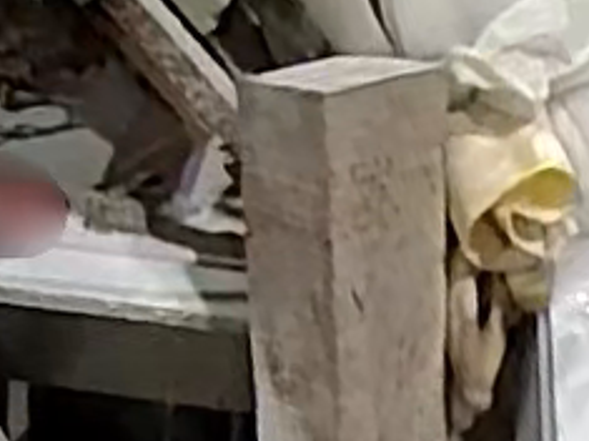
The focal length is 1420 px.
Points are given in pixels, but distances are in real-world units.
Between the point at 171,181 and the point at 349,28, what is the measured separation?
204 millimetres

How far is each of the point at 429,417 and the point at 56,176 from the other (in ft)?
0.960

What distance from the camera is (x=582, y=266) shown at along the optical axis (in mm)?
784

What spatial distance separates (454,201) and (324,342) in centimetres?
9.9

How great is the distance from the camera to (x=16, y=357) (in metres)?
0.911

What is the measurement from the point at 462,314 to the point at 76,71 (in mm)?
351

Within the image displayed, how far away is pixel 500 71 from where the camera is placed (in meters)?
0.733

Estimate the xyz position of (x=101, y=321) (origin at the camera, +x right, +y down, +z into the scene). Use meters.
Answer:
(-0.117, 0.061, 0.850)

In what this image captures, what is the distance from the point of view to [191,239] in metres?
0.897

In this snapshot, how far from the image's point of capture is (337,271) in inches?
28.17

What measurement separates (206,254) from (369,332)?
176mm

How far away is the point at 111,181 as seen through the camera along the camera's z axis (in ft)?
2.885

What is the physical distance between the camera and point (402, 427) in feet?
2.515

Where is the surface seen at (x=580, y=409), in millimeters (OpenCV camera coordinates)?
(137, 91, 688)

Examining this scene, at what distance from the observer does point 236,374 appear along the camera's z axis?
2.968ft

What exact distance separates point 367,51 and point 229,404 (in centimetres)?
28.5

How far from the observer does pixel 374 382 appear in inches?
29.59

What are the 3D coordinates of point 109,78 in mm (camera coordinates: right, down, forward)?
(-128, -97, 972)
